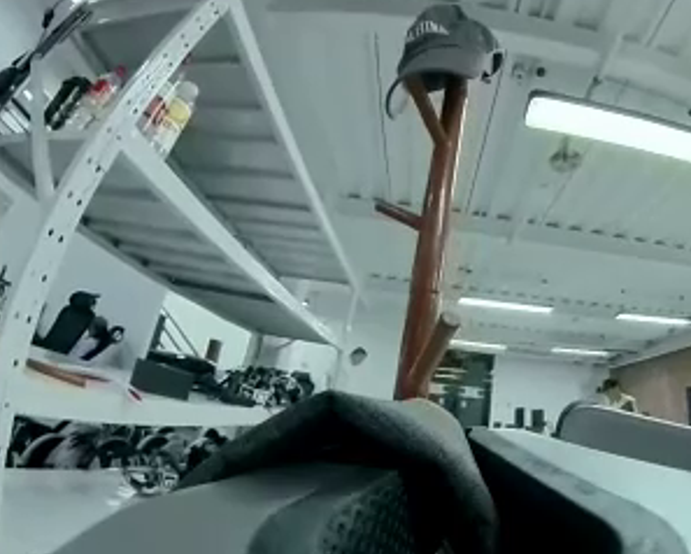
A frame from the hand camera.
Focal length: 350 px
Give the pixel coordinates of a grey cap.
(x=443, y=40)
